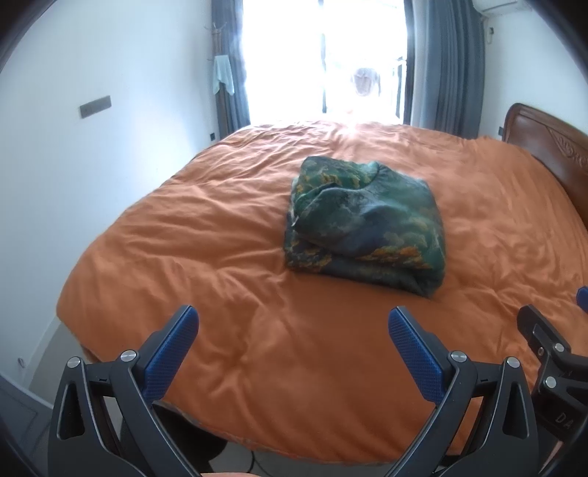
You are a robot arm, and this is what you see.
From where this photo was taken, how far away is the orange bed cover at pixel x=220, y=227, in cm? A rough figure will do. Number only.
43
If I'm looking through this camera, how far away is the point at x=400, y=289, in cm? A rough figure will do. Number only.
31
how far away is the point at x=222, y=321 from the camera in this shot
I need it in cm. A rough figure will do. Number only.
27
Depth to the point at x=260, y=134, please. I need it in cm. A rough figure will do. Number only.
102
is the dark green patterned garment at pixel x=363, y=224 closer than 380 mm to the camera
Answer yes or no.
Yes.
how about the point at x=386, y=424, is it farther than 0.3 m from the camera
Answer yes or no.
No.
